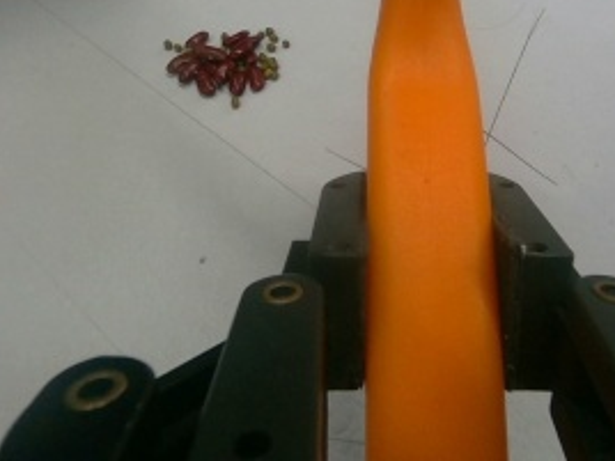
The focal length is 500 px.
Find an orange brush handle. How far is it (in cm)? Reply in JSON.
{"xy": [437, 404], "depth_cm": 7.5}
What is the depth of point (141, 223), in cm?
21.5
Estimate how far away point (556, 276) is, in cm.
7.6
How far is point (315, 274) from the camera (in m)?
0.08
